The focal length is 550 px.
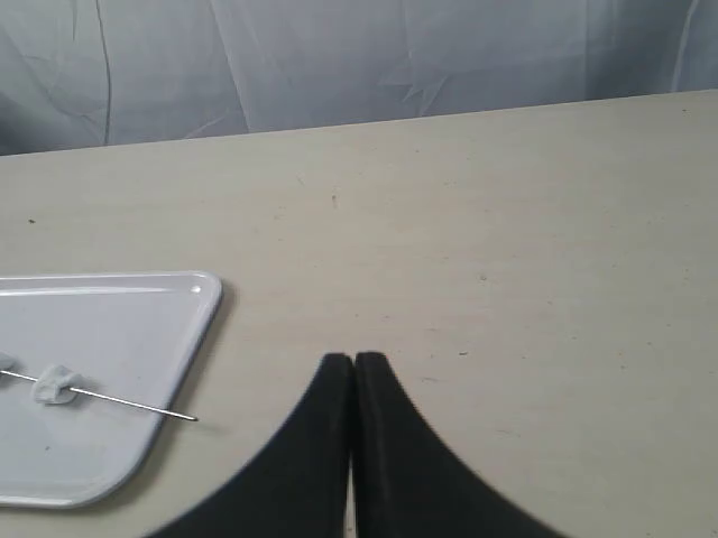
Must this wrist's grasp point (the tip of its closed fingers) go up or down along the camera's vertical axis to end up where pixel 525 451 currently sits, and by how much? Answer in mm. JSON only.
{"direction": "down", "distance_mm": 76}

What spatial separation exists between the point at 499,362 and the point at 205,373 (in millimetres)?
189

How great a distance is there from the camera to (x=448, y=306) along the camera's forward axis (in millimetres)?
390

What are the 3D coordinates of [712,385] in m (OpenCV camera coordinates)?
(0.198, 0.077, 0.310)

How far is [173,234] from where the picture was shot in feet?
1.695

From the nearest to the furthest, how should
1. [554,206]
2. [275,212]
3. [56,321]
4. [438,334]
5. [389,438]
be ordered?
[389,438] → [438,334] → [56,321] → [554,206] → [275,212]

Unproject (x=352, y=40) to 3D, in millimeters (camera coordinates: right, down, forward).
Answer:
(-5, -274, 742)

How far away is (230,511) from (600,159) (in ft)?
1.791

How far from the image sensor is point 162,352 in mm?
382

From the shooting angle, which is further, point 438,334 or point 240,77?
point 240,77

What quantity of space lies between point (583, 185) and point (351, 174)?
0.733 ft

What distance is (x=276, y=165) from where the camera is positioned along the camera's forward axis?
0.614 m

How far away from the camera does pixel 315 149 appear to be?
63.5 centimetres

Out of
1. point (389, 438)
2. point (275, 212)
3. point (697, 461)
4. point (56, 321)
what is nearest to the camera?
point (389, 438)

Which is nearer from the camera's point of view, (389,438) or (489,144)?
(389,438)

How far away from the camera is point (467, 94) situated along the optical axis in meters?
0.764

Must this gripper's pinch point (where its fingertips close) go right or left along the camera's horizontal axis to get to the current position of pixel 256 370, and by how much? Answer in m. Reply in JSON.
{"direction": "left", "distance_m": 0.065}

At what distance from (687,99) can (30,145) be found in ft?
3.071

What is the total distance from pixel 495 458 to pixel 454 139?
397 mm

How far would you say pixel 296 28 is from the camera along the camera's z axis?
2.433 ft

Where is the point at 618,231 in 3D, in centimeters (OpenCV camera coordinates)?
(20.6, -1.1, 43.8)

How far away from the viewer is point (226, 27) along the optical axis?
75.3 centimetres

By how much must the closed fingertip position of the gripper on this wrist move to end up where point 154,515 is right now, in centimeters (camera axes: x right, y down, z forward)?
(-10.3, 10.6, 16.5)

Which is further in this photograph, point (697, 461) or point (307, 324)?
point (307, 324)

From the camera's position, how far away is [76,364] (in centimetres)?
38.3

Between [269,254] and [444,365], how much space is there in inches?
7.54

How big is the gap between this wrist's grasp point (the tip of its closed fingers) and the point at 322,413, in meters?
0.032
